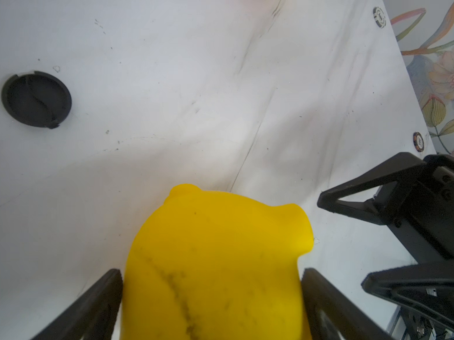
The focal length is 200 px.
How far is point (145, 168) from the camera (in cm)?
15.9
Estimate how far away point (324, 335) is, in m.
0.081
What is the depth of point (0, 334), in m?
0.112
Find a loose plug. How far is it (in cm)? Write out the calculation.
Pixel: (37, 99)
Endpoints: (29, 125), (43, 72)
Apparent size = √((43 − 29)² + (125 − 72)²) = 55 px
Real size ≈ 3.4 cm
Distance = focal length × real size / apparent size = 200 × 3.4 / 55 = 12.4 cm
